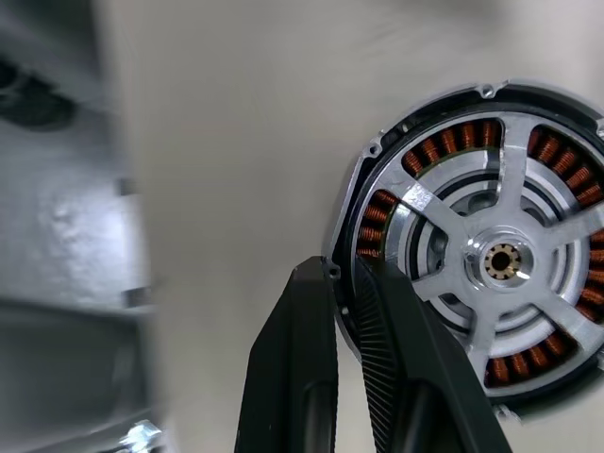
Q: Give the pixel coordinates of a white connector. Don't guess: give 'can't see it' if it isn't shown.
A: can't see it
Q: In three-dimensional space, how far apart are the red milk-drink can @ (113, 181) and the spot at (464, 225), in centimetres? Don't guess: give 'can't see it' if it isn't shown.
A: can't see it
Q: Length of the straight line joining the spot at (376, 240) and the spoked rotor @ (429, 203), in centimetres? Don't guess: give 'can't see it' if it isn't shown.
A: 1.7 centimeters
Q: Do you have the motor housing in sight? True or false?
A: true
